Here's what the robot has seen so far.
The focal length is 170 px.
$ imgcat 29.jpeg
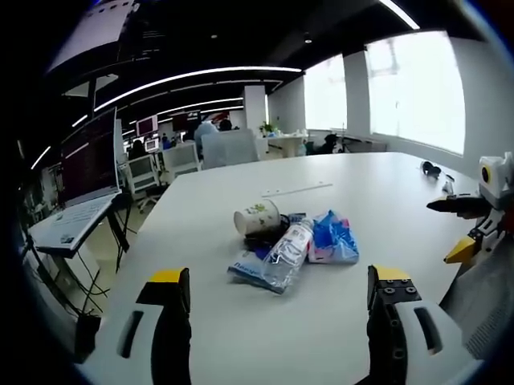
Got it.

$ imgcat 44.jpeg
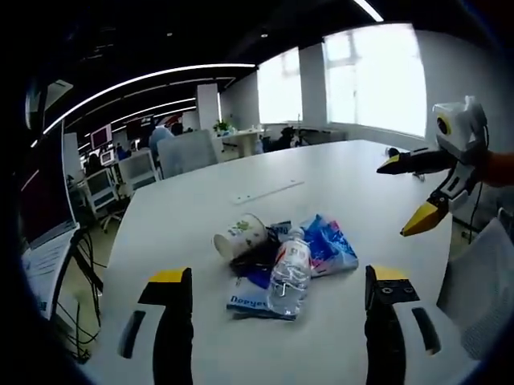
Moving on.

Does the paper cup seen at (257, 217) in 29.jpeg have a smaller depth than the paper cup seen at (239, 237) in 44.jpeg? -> no
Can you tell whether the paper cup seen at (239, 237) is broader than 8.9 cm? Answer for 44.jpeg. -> no
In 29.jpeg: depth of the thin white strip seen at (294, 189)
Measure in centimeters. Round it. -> ~64 cm
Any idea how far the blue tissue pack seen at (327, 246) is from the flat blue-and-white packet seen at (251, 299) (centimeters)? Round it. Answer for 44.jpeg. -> ~16 cm
